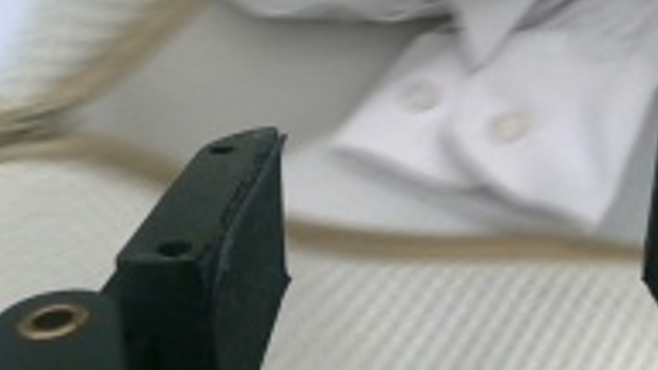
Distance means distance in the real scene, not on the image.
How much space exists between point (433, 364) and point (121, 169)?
10.4 centimetres

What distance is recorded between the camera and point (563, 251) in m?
0.18

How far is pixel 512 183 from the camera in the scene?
0.19 m

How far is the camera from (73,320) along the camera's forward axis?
71 millimetres

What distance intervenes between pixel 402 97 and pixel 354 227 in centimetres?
4.6

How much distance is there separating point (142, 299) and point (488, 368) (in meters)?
0.11

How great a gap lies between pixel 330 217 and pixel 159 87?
0.248ft

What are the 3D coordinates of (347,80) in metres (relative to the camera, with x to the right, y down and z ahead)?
(0.006, -0.033, 0.231)

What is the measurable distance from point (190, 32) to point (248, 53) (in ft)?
0.08

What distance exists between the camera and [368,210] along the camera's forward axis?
196 mm

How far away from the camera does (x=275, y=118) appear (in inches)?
8.77

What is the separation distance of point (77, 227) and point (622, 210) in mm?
143

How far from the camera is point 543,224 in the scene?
0.19m

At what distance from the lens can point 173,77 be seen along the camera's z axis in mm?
236

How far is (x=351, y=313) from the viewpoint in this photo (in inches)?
6.92

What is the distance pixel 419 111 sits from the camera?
0.697ft

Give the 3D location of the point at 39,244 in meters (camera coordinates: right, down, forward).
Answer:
(-0.073, 0.015, 0.198)

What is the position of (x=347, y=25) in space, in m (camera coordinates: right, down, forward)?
(0.007, -0.053, 0.247)
